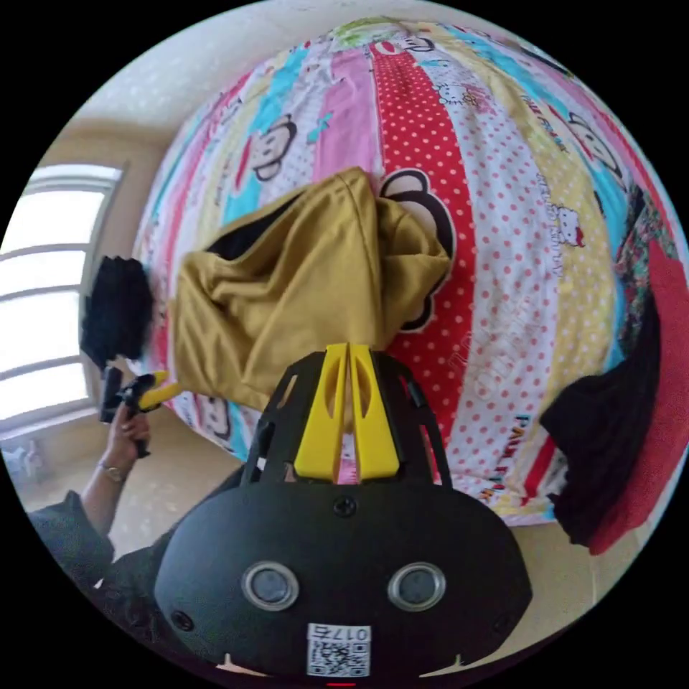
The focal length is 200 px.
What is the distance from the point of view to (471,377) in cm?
19.7

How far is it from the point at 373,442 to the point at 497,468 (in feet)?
0.830

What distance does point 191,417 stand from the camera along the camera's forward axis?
46.3 cm

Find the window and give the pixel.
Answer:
[44,286]

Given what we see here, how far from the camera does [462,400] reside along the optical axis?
0.202 metres

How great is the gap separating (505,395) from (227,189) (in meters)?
0.640

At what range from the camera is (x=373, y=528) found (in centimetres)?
4.0

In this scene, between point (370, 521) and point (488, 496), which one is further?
point (488, 496)

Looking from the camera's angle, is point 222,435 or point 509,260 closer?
point 509,260

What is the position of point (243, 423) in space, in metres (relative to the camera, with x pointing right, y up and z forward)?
(-0.189, -0.138, 0.347)

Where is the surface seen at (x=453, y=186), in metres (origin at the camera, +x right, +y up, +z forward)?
(0.134, 0.198, 0.168)

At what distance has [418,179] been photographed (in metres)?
0.185

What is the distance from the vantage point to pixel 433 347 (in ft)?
0.690

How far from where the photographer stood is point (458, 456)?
0.206 metres

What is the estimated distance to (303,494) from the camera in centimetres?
4.8

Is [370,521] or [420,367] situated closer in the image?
[370,521]

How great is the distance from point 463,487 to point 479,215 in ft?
1.094

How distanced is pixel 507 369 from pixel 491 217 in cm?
17.4
